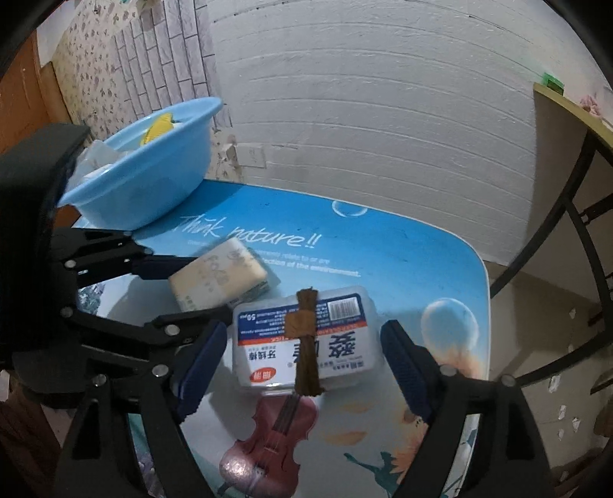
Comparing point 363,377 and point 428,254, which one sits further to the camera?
point 428,254

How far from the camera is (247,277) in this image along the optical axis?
14.7cm

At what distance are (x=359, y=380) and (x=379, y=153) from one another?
624 millimetres

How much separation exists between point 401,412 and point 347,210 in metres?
0.171

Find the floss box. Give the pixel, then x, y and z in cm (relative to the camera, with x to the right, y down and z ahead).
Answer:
(268,350), at (-1.8, 4.7, 11.2)

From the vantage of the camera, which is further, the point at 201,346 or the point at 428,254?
the point at 428,254

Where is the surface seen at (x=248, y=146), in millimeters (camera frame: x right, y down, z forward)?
(-188, -381, 729)

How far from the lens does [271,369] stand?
0.348 feet

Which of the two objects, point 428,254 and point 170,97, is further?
point 170,97

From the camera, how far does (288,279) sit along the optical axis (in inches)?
6.60

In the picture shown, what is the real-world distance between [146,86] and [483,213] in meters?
1.321

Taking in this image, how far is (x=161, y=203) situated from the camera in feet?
0.658

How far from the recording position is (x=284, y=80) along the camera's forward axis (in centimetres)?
50.1

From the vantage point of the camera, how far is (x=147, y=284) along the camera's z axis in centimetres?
17.2

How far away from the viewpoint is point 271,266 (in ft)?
0.576

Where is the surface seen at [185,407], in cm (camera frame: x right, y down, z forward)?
(-4.0, 5.1, 6.0)

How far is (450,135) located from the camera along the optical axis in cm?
45.0

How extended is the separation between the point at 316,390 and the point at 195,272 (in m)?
0.108
